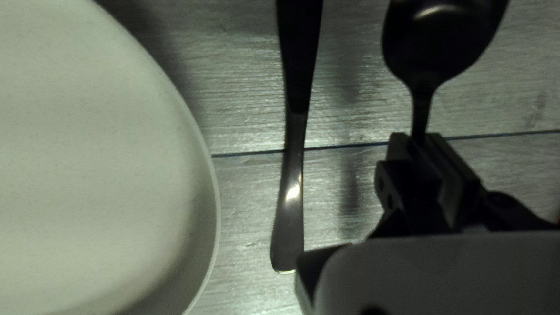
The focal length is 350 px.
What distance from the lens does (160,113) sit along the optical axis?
0.554 feet

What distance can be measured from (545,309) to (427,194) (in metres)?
0.06

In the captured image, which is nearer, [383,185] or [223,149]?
[383,185]

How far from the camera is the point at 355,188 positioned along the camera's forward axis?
214mm

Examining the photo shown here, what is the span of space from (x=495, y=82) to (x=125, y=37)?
0.629 ft

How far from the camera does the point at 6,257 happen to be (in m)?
0.19

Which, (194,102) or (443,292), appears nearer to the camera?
(443,292)

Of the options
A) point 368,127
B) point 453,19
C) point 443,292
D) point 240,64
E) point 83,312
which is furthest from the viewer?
point 83,312

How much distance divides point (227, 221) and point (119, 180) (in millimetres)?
65

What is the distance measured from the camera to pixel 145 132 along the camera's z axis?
0.565 ft

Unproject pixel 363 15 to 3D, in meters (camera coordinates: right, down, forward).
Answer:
(0.040, -0.069, 0.168)

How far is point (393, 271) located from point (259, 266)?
6.48 inches

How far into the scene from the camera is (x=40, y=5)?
0.462 feet

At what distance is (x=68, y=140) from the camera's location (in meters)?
0.17

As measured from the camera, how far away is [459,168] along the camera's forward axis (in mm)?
129

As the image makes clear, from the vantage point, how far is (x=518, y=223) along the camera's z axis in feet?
0.35

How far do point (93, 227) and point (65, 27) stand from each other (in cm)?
10.5

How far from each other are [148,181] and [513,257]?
0.532ft

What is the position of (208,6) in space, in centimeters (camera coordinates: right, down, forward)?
(-3.2, -6.7, 15.6)

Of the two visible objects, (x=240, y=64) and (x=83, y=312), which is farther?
(x=83, y=312)

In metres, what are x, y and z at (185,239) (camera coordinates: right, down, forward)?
(-0.056, 0.048, 0.203)

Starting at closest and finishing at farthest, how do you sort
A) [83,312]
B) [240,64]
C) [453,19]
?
[453,19] < [240,64] < [83,312]

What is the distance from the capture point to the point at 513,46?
0.19m
